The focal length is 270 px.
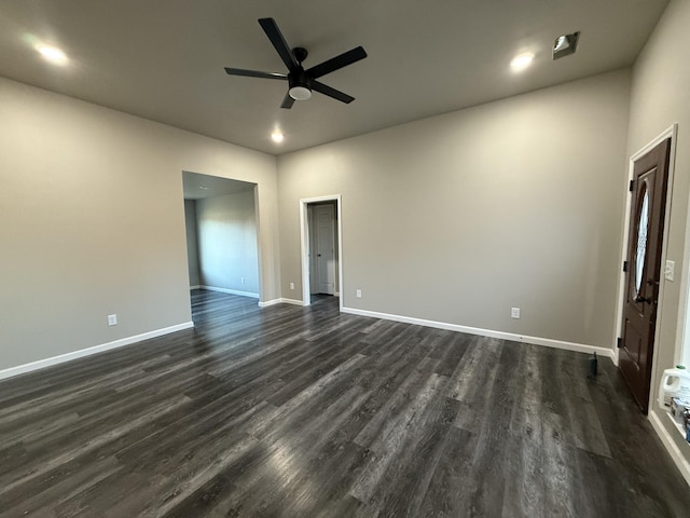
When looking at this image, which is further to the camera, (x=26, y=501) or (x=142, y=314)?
(x=142, y=314)

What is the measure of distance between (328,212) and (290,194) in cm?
115

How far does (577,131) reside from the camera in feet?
10.2

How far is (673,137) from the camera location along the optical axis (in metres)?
1.92

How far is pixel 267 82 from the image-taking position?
9.61 feet

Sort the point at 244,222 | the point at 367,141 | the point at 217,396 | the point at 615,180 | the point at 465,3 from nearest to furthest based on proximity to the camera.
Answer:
the point at 465,3
the point at 217,396
the point at 615,180
the point at 367,141
the point at 244,222

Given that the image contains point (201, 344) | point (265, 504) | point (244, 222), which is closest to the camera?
point (265, 504)

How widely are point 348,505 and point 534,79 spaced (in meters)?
4.20

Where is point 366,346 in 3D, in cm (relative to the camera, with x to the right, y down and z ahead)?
(27, 113, 352)

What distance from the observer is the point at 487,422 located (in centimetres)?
207

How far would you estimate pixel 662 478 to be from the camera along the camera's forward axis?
1.56 m

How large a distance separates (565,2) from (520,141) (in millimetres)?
1549

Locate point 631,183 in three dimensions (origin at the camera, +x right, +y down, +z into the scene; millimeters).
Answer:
(2866, -750, 2742)

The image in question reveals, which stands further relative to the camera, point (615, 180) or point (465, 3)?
point (615, 180)

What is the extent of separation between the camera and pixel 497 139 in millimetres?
3531

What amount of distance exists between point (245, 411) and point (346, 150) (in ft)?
13.7

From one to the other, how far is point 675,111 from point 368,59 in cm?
238

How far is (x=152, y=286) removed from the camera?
3973 mm

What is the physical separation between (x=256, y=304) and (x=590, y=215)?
5645 mm

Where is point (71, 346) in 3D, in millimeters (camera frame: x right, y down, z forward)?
(-3265, 1050, 3271)

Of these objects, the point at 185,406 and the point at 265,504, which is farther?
the point at 185,406

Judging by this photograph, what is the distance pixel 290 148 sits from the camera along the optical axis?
17.5ft

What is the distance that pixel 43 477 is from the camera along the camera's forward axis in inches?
65.1
